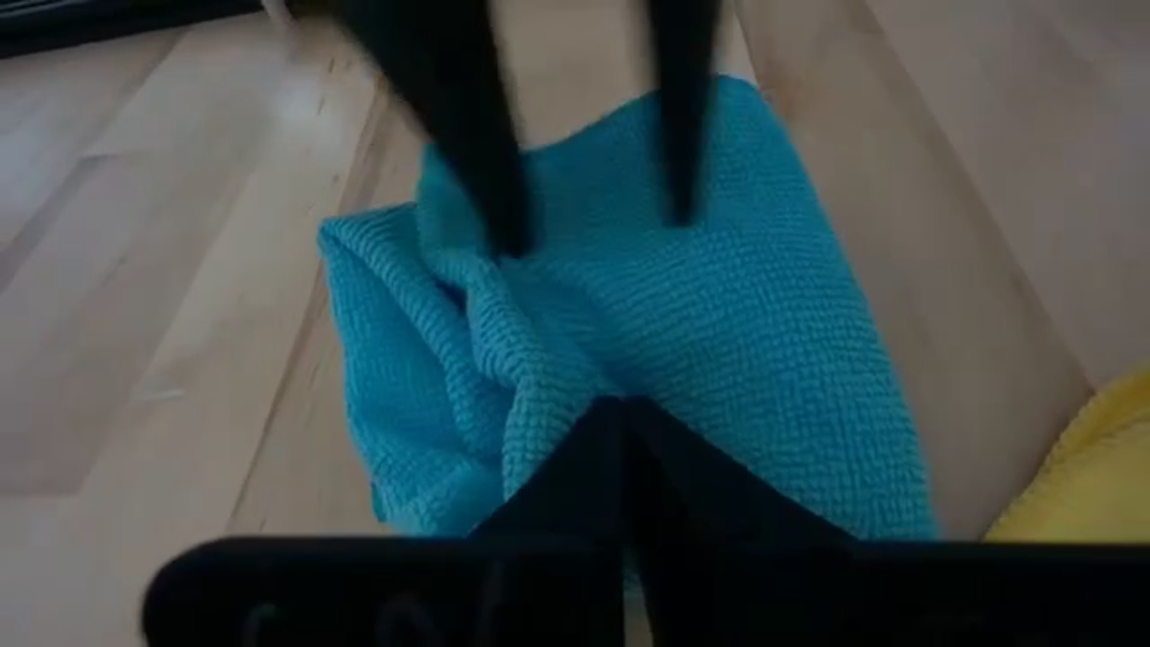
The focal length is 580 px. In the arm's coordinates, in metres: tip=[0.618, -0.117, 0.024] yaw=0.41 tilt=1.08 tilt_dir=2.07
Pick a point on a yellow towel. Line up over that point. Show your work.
Yellow towel: pixel (1084, 502)
Going straight down, the gripper lands at: (640, 469)
Offset right in the picture: about 0.075 m
Offset up in the picture: about -0.016 m
Picture right, in the arm's axes = (cos(yaw), sin(yaw)) = (cos(0.41), sin(0.41)) = (0.917, 0.399)
Picture up, in the arm's axes = (-sin(yaw), cos(yaw)) = (-0.399, 0.917)
Move = offset right * picture right + offset up * picture up = 0.075 * (0.917, 0.399) + (-0.016) * (-0.399, 0.917) = (0.075, 0.015) m
Goal = tip + move = (0.618, -0.117) + (0.075, 0.015) = (0.693, -0.102) m
Distance to move = sqrt(0.075^2 + 0.015^2) = 0.076 m
Already lined up (within 0.02 m)? 0.076 >= 0.02, so no
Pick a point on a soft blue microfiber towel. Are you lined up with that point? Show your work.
Soft blue microfiber towel: pixel (705, 315)
Going straight down, the gripper lands at: (640, 469)
Offset right in the picture: about 0.016 m
Offset up in the picture: about 0.017 m
Picture right, in the arm's axes = (cos(yaw), sin(yaw)) = (cos(0.41), sin(0.41)) = (0.917, 0.399)
Picture up, in the arm's axes = (-sin(yaw), cos(yaw)) = (-0.399, 0.917)
Move = offset right * picture right + offset up * picture up = 0.016 * (0.917, 0.399) + 0.017 * (-0.399, 0.917) = (0.008, 0.022) m
Goal = tip + move = (0.618, -0.117) + (0.008, 0.022) = (0.626, -0.095) m
Distance to move = sqrt(0.008^2 + 0.022^2) = 0.023 m
Lined up (within 0.02 m)? 0.023 >= 0.02, so no
